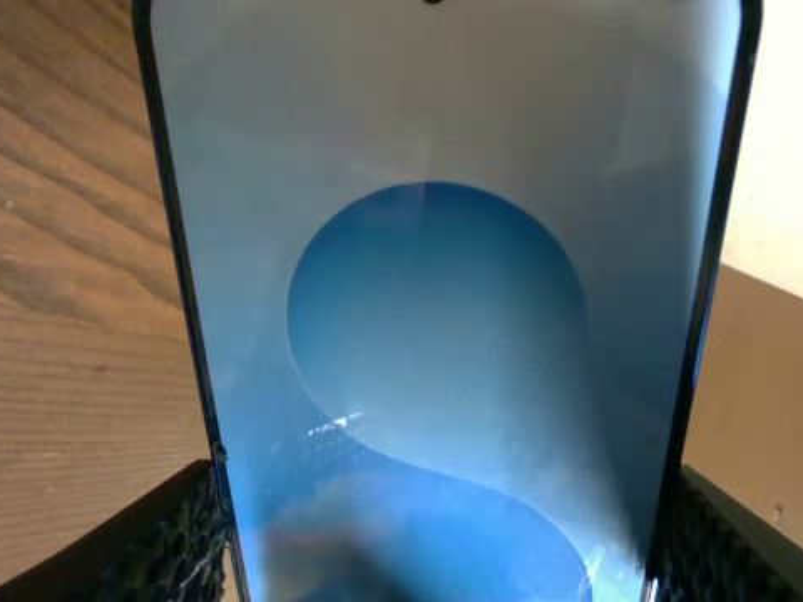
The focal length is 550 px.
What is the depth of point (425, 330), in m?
0.08
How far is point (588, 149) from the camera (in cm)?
7.2
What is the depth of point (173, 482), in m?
0.08
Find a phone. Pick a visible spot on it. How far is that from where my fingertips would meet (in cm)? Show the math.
Where the fingertips would meet: at (443, 493), depth: about 9.5 cm
Phone: at (447, 161), depth: about 7.4 cm
Forward = object depth - fingertip depth = 7.4 - 9.5 = -2.1 cm
Right of the fingertips: about 0.1 cm
Down from the fingertips: about -5.3 cm
Distance = sqrt(forward^2 + right^2 + down^2) = sqrt((-2.1)^2 + 0.1^2 + (-5.3)^2) = 5.7 cm
